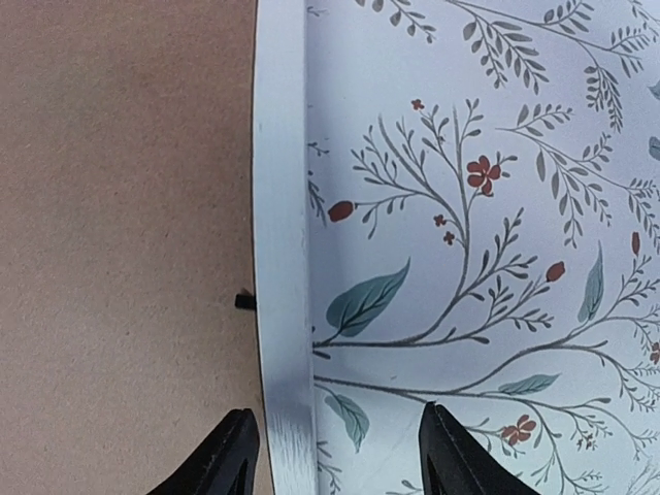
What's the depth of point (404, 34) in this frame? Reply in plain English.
The estimated depth of point (404, 34) from the camera is 10.8 cm.

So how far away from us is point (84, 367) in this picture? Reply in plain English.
The scene depth at point (84, 367) is 11.2 cm.

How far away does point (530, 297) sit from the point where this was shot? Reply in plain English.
The distance from the camera to point (530, 297) comes out to 11.5 cm.

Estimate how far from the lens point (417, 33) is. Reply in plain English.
Looking through the camera, point (417, 33) is about 10.8 cm away.

